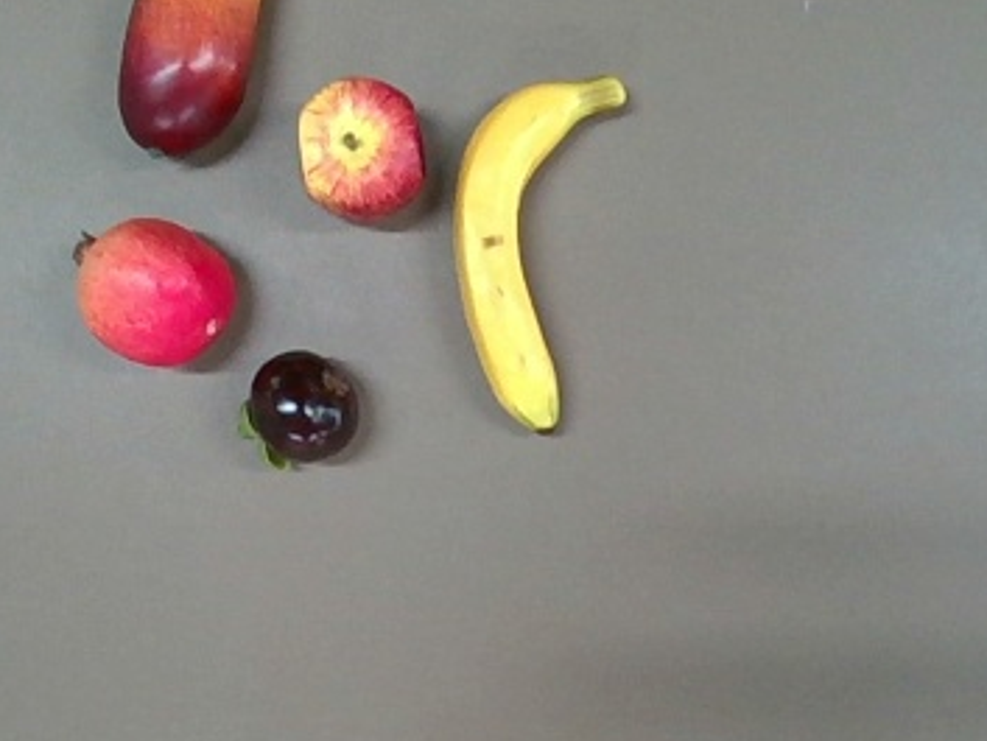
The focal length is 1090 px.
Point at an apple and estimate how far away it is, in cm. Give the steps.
Location: (356, 127)
Opposite edges: (355, 76), (368, 221)
Apparent size = sqrt((368 - 355)^2 + (221 - 76)^2) = 146 px
Real size ≈ 7.1 cm
Distance from the camera = focal length * real size / apparent size = 1090 * 7.1 / 146 = 53.0 cm
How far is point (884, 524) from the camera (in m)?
0.624
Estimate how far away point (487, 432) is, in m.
0.626
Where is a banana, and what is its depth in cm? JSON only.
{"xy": [524, 130], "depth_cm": 57.0}
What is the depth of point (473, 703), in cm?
64.6
